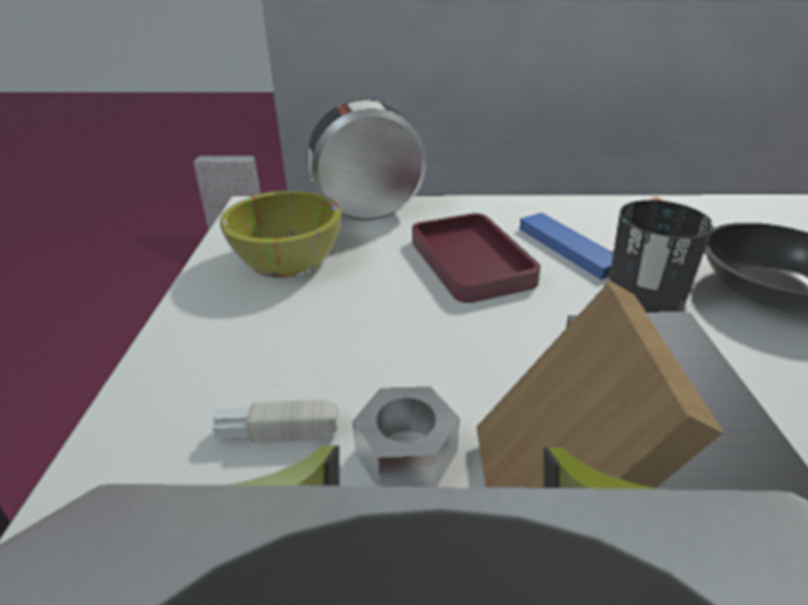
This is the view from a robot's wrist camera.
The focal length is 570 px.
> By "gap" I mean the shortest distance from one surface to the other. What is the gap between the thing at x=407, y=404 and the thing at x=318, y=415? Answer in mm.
12
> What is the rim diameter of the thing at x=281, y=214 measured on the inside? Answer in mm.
68
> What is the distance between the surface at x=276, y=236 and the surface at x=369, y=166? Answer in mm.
84
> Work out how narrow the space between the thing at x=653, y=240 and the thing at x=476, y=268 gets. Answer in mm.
42
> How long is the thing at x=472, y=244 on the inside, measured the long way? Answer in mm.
84
